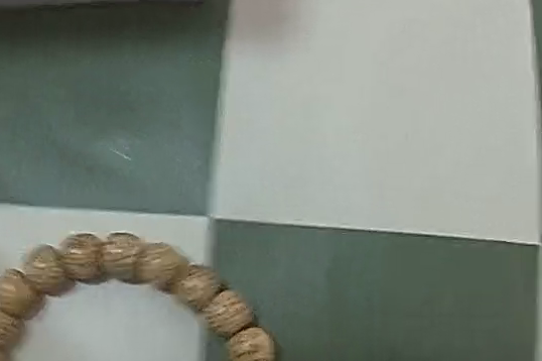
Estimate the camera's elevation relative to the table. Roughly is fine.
0.13 m.
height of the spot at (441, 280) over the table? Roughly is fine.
0.00 m.
